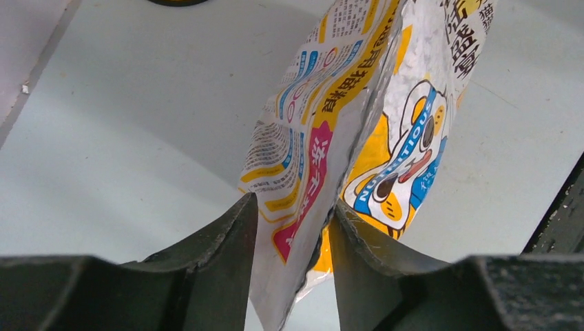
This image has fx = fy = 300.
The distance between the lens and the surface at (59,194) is 16.8 inches.
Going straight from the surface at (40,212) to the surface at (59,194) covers 1.5 inches.
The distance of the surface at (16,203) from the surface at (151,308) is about 21.1 inches.
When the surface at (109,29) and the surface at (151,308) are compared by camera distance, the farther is the surface at (109,29).
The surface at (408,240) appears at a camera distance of 15.5 inches.
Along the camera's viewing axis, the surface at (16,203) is 16.9 inches out.
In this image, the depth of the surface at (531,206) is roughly 15.1 inches.
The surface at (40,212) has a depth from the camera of 16.8 inches.
